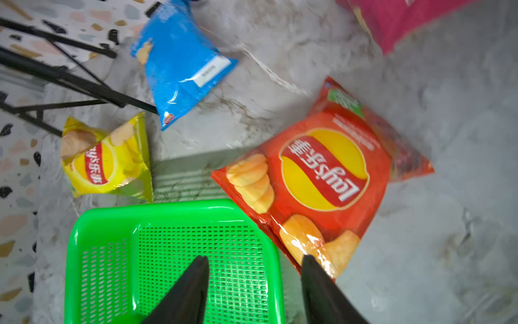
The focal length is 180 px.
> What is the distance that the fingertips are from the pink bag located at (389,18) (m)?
The fingertips are 0.255 meters from the pink bag located at (389,18).
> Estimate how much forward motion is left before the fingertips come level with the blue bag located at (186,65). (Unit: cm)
25.9 centimeters ahead.
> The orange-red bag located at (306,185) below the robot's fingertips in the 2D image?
Nope.
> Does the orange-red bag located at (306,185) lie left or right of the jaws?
right
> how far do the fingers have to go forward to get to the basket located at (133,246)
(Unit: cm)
I'd say 20.1 centimeters.
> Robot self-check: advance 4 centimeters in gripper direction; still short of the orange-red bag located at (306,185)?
Yep
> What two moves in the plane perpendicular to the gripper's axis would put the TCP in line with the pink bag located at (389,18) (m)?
The alignment correction needed for the pink bag located at (389,18) in gripper coordinates is 0.139 meters to the right and 0.128 meters up.
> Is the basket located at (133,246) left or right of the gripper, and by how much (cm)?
25.7 centimeters to the left, more or less.
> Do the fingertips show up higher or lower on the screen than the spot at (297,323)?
The fingertips are higher in the photo.
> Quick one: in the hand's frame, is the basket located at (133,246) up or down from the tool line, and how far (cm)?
The TCP, moving up or down in the gripper frame to center on the basket located at (133,246), needs to go 23.3 centimeters down.
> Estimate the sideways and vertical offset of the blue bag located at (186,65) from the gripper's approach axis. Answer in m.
The sideways and vertical offset from the gripper's axis to the blue bag located at (186,65) is 0.113 meters to the left and 0.085 meters up.
